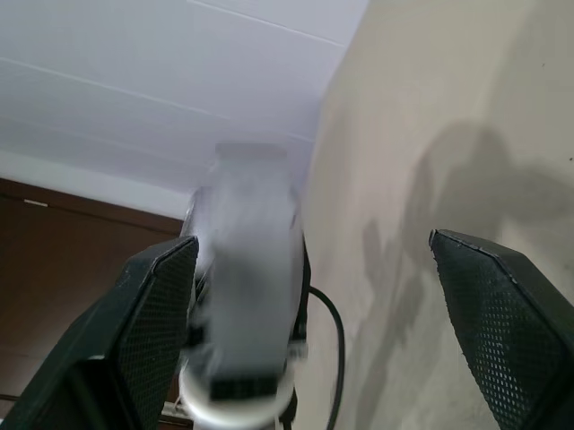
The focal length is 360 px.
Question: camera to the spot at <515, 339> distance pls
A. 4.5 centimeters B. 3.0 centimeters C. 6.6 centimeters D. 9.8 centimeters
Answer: C

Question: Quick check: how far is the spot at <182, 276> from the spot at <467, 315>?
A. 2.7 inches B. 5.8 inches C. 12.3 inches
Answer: A

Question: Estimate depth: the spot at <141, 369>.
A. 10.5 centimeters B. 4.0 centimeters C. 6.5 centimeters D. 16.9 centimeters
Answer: C

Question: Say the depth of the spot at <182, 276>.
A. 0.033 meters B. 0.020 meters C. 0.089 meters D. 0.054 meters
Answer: C

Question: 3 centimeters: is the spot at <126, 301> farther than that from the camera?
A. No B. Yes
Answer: B

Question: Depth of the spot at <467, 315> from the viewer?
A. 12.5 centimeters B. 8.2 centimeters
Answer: B

